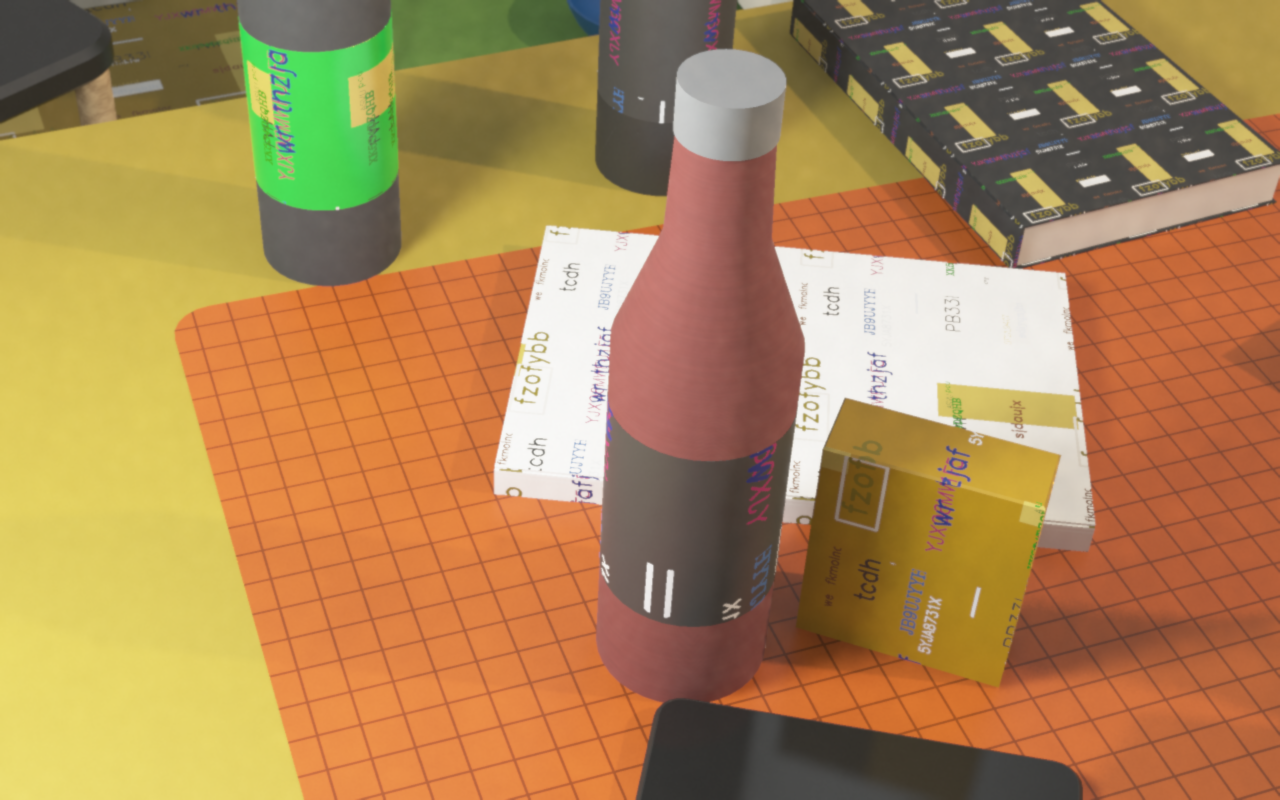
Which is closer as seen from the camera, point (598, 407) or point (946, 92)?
point (598, 407)

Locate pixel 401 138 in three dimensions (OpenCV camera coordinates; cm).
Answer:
(-11.2, -12.3, 90.2)

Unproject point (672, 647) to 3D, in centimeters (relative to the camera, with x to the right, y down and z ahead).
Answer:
(1.1, 8.2, 63.6)

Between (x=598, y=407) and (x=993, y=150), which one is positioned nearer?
(x=598, y=407)

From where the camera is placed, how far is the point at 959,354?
0.781 metres

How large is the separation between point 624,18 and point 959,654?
1.053 feet

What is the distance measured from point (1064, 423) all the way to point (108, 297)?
0.397 metres

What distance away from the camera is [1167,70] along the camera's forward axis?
3.060 ft

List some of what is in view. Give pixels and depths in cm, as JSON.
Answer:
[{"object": "bottle", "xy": [702, 403], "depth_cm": 56.4}]

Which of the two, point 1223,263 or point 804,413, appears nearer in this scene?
point 804,413

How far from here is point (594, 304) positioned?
2.605ft

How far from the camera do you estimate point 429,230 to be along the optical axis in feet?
2.788

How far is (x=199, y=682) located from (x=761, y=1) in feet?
4.530

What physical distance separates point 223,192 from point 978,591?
406 mm

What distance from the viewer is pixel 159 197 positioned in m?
0.859

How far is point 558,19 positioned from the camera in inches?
74.24

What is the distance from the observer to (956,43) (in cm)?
94.3

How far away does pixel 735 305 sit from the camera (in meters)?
0.553
